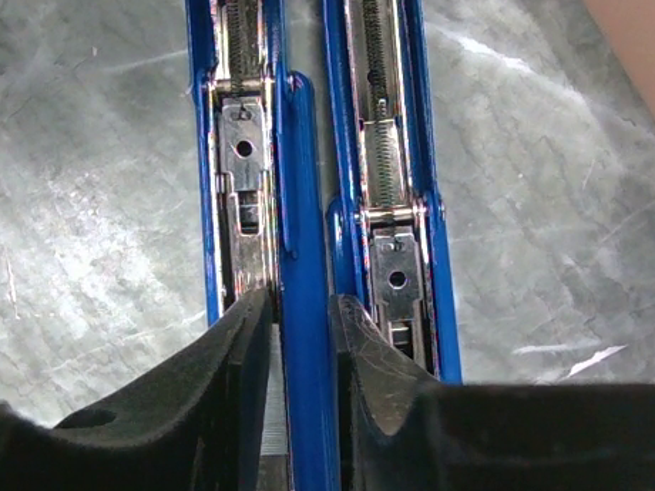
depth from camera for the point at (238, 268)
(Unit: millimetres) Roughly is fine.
155 mm

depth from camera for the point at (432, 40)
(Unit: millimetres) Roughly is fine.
170 mm

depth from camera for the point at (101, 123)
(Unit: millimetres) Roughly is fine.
177 mm

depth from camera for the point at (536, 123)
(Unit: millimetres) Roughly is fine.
171 mm

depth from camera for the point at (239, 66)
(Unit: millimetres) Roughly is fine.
151 mm

